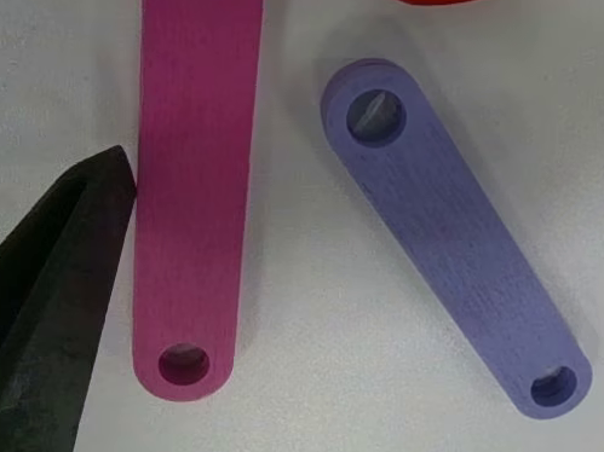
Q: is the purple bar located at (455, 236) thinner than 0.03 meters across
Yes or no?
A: yes
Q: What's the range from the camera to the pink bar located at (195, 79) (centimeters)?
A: 12 centimeters
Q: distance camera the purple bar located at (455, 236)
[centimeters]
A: 14 centimeters
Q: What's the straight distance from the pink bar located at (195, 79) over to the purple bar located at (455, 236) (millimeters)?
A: 54 millimeters
